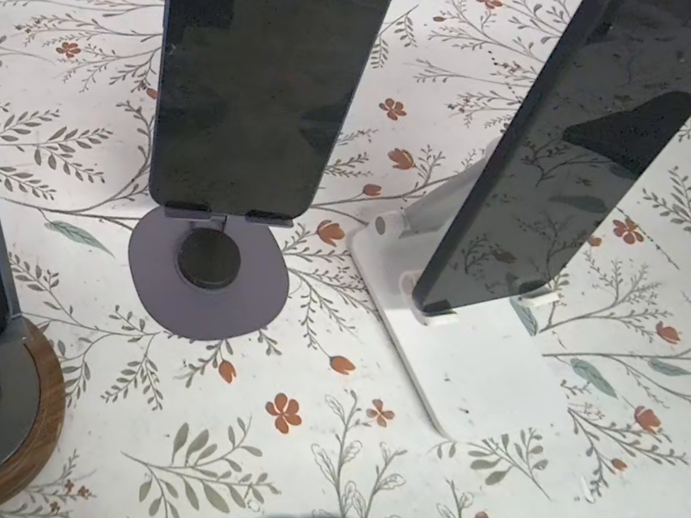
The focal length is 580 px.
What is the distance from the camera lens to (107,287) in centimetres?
27.6

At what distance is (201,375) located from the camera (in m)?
0.27

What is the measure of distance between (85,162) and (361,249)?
16.0cm

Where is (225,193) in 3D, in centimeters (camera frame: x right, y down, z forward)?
(-5.1, -2.7, 25.1)

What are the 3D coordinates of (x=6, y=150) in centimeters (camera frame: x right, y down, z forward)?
(-18.9, -6.1, 29.5)

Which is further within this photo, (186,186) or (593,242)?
(593,242)

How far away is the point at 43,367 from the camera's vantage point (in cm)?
23.7

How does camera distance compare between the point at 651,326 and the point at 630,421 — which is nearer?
the point at 630,421

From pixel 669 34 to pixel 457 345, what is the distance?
0.15m

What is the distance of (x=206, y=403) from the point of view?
0.870 feet

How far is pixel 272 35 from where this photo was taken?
0.20 m

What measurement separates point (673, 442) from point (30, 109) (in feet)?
1.20

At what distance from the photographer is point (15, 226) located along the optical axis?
0.27 meters

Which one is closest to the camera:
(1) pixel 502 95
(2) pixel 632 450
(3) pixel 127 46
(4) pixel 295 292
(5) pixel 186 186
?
(5) pixel 186 186

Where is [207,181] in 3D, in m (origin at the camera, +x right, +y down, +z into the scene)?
(-0.057, -0.031, 0.245)

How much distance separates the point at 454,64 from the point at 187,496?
1.097 ft

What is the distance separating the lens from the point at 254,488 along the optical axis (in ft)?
0.84

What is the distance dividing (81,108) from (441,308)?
22.6 centimetres

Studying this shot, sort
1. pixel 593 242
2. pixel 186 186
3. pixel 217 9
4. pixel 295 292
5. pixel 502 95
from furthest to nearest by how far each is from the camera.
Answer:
pixel 502 95 > pixel 593 242 > pixel 295 292 > pixel 186 186 > pixel 217 9

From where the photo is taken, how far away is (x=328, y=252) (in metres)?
0.34

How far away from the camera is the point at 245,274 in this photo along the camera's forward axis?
0.31 meters

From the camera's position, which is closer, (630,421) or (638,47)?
(638,47)
